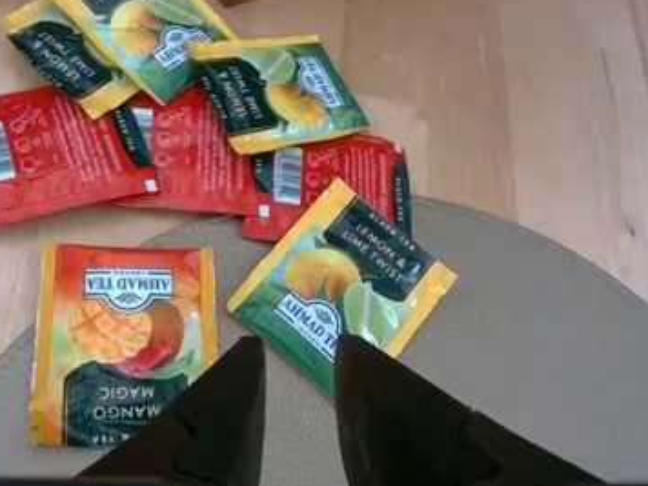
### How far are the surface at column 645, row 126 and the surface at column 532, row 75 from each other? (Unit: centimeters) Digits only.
7.0

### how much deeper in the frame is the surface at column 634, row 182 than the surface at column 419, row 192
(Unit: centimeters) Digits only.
4.8

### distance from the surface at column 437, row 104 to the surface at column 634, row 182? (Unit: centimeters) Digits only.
11.4

